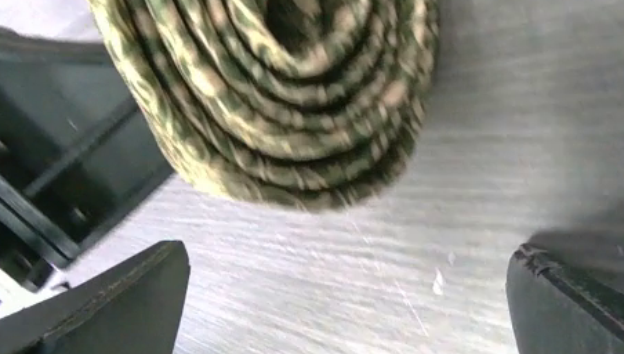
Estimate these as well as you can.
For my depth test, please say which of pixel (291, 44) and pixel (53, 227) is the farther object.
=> Pixel (53, 227).
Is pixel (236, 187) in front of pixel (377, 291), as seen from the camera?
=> Yes.
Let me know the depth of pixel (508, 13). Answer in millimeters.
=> Approx. 125 millimetres.
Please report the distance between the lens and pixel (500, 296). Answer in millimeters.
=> Approx. 157 millimetres.
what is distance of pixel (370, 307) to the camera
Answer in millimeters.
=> Approx. 208 millimetres.
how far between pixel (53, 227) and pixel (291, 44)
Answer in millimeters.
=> Approx. 93 millimetres.
